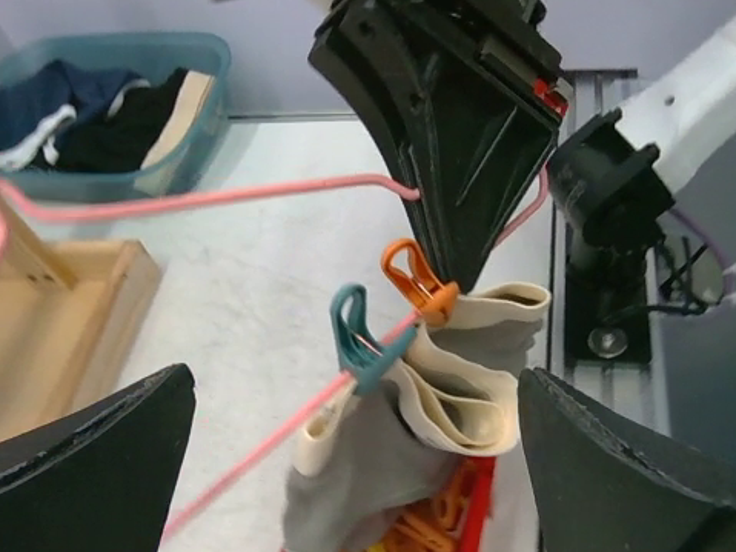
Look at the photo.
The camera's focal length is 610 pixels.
> Would you say the surface at 527,109 lies more than 10 cm from where the camera is?
Yes
> Guess how far the surface at 722,551 is from the lens. (Unit: centimeters)
5.9
> Camera-wise, the surface at 48,469 or the surface at 404,374, which is closer?
surface at 48,469
> In this image, which is closer: the surface at 633,76 or the surface at 254,420?
surface at 254,420
